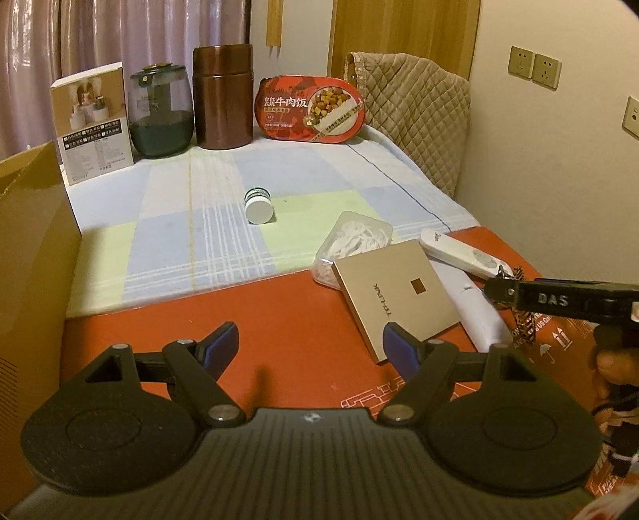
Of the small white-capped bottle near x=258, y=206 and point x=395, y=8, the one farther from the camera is point x=395, y=8.
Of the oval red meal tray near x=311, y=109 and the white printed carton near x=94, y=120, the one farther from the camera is the oval red meal tray.
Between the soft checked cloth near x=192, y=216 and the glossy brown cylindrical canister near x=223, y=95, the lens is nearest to the soft checked cloth.
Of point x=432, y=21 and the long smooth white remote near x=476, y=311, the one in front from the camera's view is the long smooth white remote near x=476, y=311.
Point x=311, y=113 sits 52.3 cm from the camera.
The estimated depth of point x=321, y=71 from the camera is 62.2 cm.
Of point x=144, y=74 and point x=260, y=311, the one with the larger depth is point x=144, y=74.
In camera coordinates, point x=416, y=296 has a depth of 23.3 cm.
